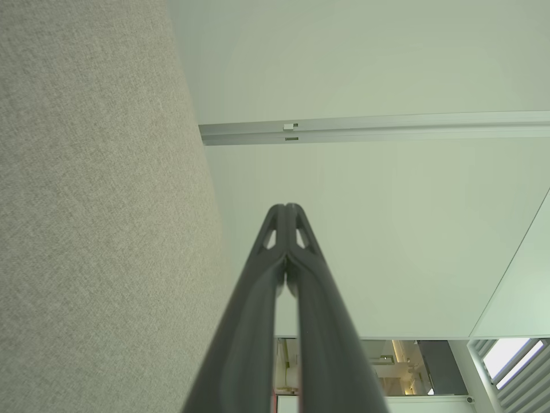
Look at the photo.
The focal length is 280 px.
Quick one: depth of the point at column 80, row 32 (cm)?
17.8
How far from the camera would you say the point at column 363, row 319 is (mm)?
1225
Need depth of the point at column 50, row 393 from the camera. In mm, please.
162
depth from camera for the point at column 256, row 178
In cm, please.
83.1
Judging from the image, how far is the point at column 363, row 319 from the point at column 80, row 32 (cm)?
131.8
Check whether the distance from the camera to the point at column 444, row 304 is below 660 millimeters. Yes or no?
No.
